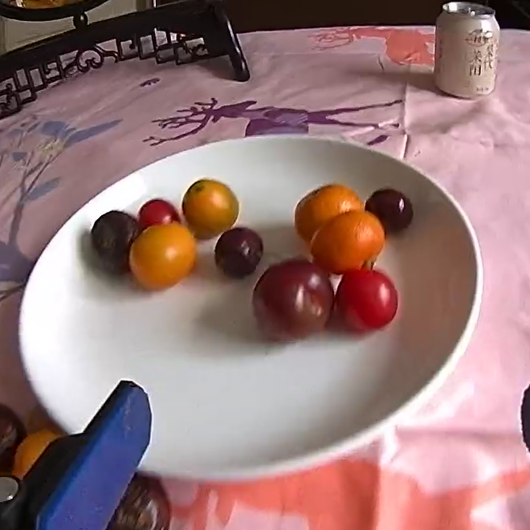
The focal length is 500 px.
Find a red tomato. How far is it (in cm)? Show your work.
Position in the image: (365, 298)
Opposite edges: (367, 268), (367, 332)
Span in the image = 332 - 268 = 64 px
Actual span ≈ 3.1 cm
Depth = focal length * actual span / span in the image = 500 * 3.1 / 64 = 24.2 cm
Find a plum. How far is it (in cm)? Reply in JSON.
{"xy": [291, 298], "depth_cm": 22.6}
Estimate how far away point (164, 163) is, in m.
0.34
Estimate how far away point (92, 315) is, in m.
0.26
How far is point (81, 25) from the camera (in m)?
0.50
